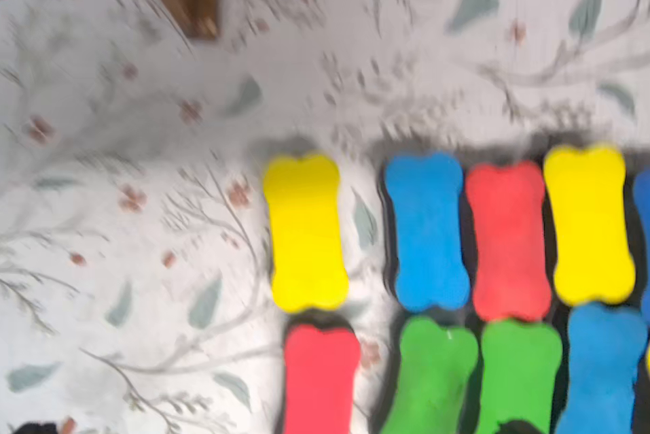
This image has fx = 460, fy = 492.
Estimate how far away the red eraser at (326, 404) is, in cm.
22.7
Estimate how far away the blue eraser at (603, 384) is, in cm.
21.3
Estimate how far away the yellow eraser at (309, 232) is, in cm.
23.0
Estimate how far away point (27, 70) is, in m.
0.251
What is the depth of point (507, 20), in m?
0.246
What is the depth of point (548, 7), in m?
0.246
